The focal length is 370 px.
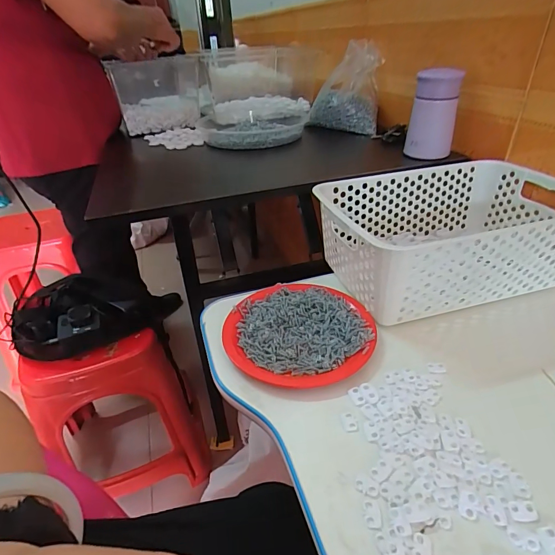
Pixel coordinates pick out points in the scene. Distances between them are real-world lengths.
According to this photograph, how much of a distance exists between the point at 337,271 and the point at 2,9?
0.721 m

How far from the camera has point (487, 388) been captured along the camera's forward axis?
346 mm

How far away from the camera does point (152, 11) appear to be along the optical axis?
0.807 m

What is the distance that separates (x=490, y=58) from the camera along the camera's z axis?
528mm

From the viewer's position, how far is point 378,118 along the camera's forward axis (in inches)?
30.68

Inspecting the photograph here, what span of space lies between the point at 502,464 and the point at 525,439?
0.036m

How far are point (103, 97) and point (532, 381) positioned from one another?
2.953ft

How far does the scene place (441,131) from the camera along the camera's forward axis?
1.893 ft

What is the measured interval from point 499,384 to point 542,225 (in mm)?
170

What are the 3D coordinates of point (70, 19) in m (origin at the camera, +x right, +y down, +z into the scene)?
(-0.376, -0.469, 0.671)

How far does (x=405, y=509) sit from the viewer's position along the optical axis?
0.256 m

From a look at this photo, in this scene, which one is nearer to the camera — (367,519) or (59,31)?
(367,519)

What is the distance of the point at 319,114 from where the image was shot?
789mm

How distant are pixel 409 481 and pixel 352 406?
7.6 centimetres

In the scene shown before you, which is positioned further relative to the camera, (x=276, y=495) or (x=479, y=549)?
(x=276, y=495)

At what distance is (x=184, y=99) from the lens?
1.361 m

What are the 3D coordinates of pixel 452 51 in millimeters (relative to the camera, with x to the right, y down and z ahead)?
(274, -354, 588)

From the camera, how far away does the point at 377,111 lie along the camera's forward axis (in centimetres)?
76.4

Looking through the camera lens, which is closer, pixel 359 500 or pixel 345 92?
pixel 359 500

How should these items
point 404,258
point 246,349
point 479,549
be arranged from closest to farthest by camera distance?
point 479,549, point 404,258, point 246,349

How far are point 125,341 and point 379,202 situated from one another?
21.43 inches

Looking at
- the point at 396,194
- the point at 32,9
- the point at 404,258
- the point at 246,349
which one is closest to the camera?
the point at 404,258

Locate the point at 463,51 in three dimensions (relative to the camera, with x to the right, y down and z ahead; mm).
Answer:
(280, -340, 565)
